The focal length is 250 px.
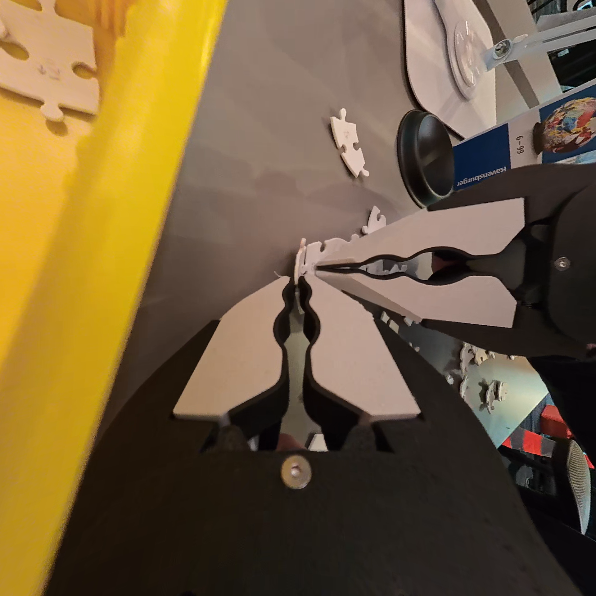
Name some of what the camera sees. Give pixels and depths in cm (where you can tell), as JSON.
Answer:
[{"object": "blue puzzle box", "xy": [483, 161], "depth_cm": 25.3}, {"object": "strip", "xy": [335, 250]}, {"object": "black round stand", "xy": [422, 161], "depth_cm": 21.7}]

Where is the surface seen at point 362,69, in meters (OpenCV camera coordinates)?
(0.048, -0.172, 0.188)

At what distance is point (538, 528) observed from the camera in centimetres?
35.5

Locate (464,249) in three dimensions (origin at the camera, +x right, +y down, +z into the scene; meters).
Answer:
(0.082, -0.024, 0.124)

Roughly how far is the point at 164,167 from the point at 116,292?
0.123ft

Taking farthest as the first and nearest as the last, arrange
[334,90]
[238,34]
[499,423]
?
[499,423]
[334,90]
[238,34]

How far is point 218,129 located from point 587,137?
284mm

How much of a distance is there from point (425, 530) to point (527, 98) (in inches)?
27.82

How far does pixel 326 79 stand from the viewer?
16.6 centimetres

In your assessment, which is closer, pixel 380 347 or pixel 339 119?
pixel 380 347

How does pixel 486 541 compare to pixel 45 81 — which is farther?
pixel 45 81

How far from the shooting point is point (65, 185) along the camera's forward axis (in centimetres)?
8.8

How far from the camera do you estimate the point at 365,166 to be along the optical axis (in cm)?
19.0

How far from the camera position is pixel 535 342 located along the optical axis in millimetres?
122

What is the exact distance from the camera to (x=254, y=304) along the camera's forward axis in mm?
102

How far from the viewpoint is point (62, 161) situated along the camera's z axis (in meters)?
0.09

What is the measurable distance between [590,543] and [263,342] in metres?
0.55

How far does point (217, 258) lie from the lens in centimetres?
12.4
